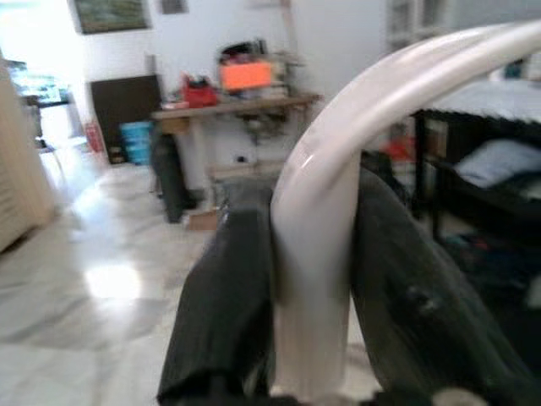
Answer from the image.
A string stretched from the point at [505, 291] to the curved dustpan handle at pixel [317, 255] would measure 107.7 centimetres.
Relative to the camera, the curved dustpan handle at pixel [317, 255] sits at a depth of 7.4 centimetres.
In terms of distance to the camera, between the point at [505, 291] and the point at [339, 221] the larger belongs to the point at [505, 291].
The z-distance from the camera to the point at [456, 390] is 7.1 centimetres.
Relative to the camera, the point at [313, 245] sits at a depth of 7.3 centimetres.
